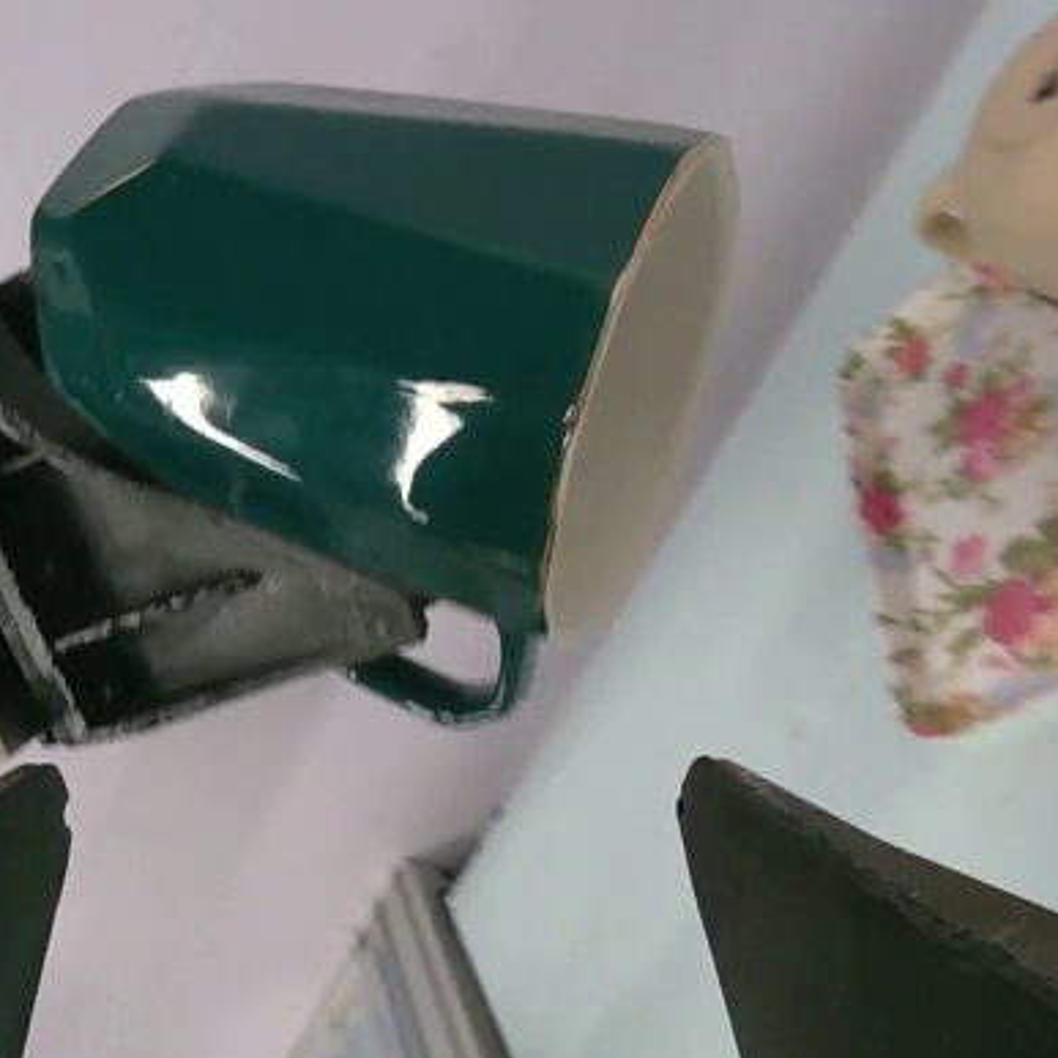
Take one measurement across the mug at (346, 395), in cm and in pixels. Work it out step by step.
Real size ~ 11.1 cm
Edge pixels: (45, 356), (673, 439)
Size in the image = sqrt((673 - 45)**2 + (439 - 356)**2) = 633 px
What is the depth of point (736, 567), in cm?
54.7
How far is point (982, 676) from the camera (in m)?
0.40
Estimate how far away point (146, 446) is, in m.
0.19
